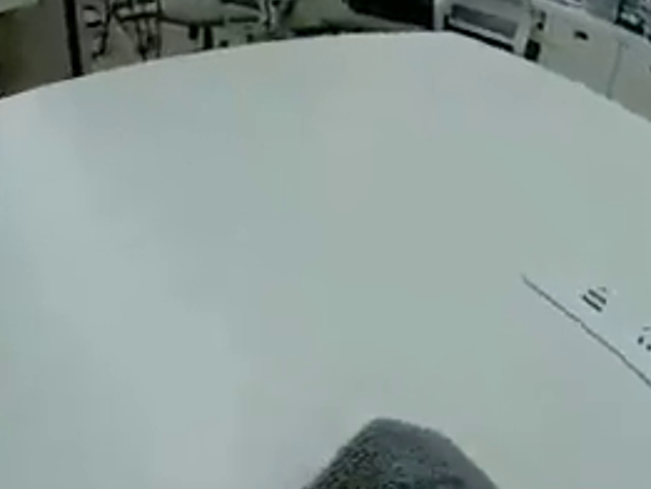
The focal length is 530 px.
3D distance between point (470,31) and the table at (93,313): 264cm
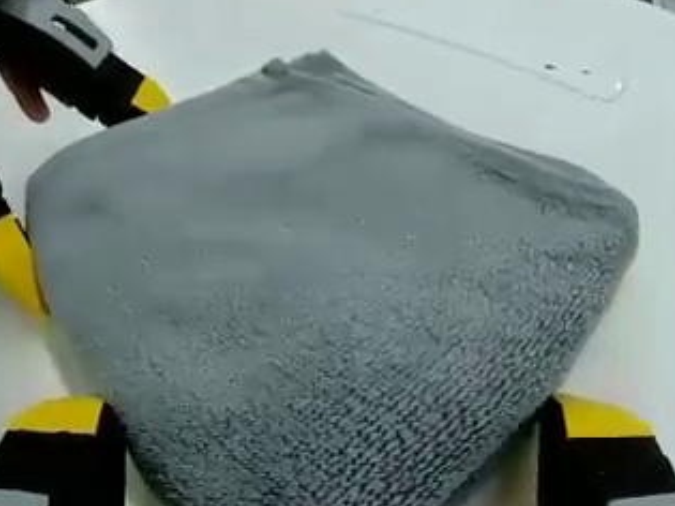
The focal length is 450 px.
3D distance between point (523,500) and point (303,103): 17cm
